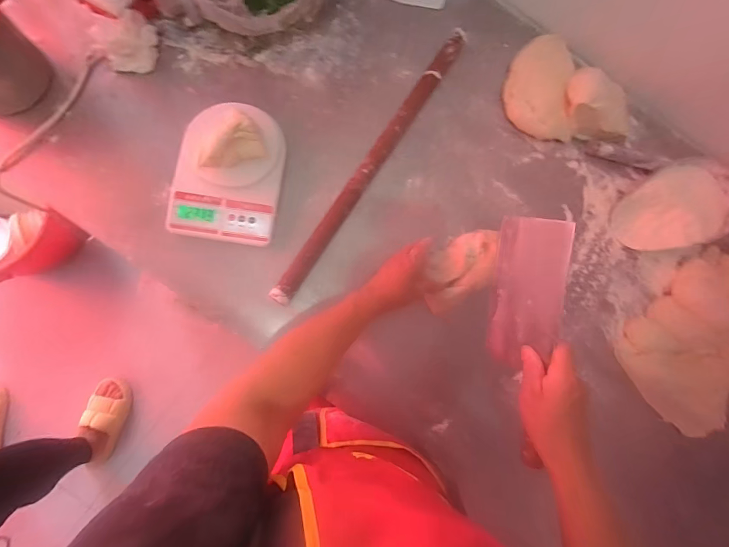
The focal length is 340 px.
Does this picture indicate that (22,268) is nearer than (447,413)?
No

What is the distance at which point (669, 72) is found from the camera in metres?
0.96

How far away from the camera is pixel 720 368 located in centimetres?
56.9

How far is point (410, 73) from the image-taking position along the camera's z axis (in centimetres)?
59.0

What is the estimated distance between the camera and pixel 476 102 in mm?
616

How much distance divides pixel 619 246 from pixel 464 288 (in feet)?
1.08

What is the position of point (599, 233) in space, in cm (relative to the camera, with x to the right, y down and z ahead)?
(42.6, -7.2, 61.3)

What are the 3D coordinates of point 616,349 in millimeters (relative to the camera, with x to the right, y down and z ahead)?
(433, 131, 581)

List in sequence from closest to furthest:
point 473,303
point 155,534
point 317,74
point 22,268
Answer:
point 155,534
point 473,303
point 317,74
point 22,268

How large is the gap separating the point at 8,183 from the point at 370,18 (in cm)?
64.2

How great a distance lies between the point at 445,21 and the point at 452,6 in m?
0.03

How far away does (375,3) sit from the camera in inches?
24.13

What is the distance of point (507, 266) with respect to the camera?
41.2 cm

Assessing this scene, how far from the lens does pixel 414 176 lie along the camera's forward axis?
1.902 ft

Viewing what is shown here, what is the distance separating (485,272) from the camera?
0.51 m

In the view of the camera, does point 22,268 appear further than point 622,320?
Yes

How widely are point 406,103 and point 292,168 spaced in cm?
22.3

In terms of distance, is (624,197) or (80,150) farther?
(624,197)

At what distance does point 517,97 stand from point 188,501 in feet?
2.29

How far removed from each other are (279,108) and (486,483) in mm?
670

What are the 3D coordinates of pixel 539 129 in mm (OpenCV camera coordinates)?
(313, -256, 606)

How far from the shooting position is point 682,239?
578mm

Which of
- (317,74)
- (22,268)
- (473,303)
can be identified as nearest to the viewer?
(473,303)
